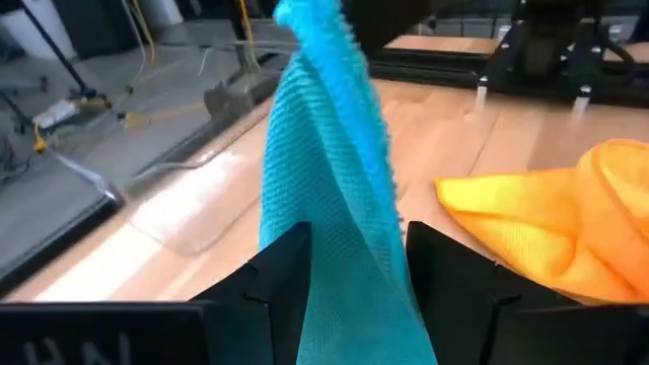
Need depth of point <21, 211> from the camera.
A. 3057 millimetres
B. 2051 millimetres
B
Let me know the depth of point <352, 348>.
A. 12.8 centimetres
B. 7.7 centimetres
A
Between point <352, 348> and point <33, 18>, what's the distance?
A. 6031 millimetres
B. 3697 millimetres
B
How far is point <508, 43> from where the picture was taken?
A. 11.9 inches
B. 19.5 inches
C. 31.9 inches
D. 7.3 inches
B
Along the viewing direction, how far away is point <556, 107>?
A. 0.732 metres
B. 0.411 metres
B
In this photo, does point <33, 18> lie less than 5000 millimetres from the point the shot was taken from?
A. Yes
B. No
A
